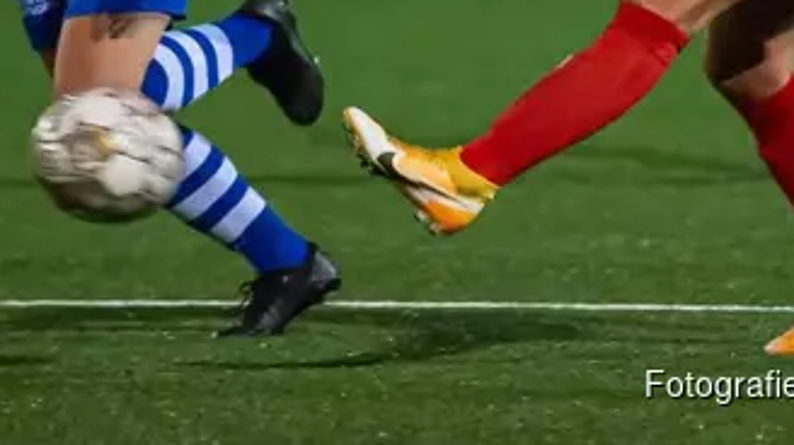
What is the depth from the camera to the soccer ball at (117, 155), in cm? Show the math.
Edges: (30, 155), (184, 155)
True size across the line of sight ≈ 29.4 cm
Size in the image = 184 - 30 = 154 px
Focal length ≈ 6510 px
Depth = focal length × true size / size in the image = 6510 × 29.4 / 154 = 1242.8 cm
